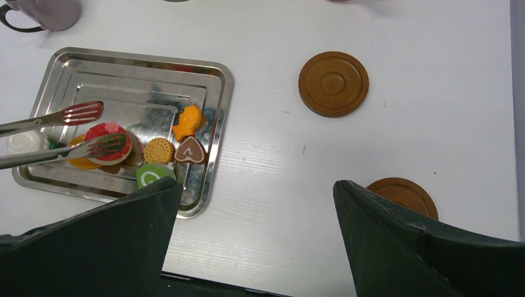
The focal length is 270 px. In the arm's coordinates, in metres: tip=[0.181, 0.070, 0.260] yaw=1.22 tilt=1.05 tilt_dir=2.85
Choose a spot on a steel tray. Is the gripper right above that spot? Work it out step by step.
Steel tray: pixel (147, 86)
Where the gripper would land: (276, 189)
Gap right in the image ≈ -0.223 m
Gap up in the image ≈ 0.177 m
Image right, in the arm's axes = (cos(yaw), sin(yaw)) = (cos(1.22), sin(1.22)) = (0.344, 0.939)
Image up, in the arm's axes = (-sin(yaw), cos(yaw)) = (-0.939, 0.344)
Move = gap right · image right + gap up · image up = -0.223 · (0.344, 0.939) + 0.177 · (-0.939, 0.344) = (-0.243, -0.149) m
Target = tip + move = (0.181, 0.070) + (-0.243, -0.149) = (-0.062, -0.079) m
Length of the move = √((-0.243)² + (-0.149)²) = 0.285 m
Lined up (within 0.02 m)? 0.285 ≥ 0.02, so no
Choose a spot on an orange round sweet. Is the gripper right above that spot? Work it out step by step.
Orange round sweet: pixel (81, 163)
Where the gripper would land: (276, 189)
Gap right in the image ≈ -0.297 m
Gap up in the image ≈ 0.037 m
Image right, in the arm's axes = (cos(yaw), sin(yaw)) = (cos(1.22), sin(1.22)) = (0.344, 0.939)
Image up, in the arm's axes = (-sin(yaw), cos(yaw)) = (-0.939, 0.344)
Move = gap right · image right + gap up · image up = -0.297 · (0.344, 0.939) + 0.037 · (-0.939, 0.344) = (-0.137, -0.266) m
Target = tip + move = (0.181, 0.070) + (-0.137, -0.266) = (0.044, -0.196) m
Length of the move = √((-0.137)² + (-0.266)²) = 0.299 m
Lined up (within 0.02 m)? 0.299 ≥ 0.02, so no
